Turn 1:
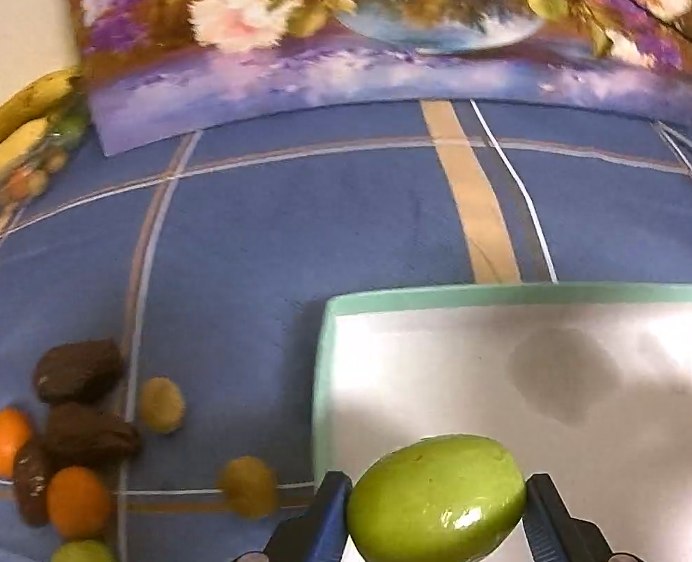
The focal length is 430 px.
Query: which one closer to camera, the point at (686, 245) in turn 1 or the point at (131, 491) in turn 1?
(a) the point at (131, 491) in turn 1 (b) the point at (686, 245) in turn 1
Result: a
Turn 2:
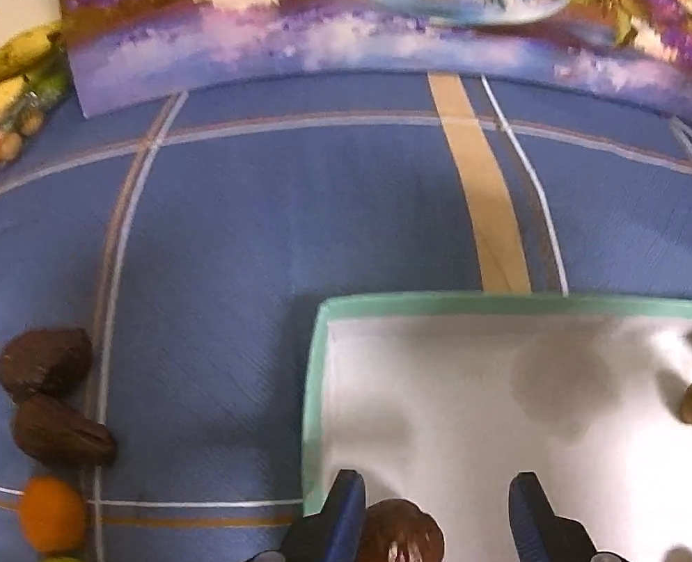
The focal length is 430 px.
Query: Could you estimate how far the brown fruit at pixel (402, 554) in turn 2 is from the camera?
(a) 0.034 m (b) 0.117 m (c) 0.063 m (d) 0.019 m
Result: b
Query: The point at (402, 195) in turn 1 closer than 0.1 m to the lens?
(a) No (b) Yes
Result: a
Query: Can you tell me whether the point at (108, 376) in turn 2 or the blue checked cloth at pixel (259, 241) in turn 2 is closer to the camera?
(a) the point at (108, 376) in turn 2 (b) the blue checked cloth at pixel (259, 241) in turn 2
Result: a
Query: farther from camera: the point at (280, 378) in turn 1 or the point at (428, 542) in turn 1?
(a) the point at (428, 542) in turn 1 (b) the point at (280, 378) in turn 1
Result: b
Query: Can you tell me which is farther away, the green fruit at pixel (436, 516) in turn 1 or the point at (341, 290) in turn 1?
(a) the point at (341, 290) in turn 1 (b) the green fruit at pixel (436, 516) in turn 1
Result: a
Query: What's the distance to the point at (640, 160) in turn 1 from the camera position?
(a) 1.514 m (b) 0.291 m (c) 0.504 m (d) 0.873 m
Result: b
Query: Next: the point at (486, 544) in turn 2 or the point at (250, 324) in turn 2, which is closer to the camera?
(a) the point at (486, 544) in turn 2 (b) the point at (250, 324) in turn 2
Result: a
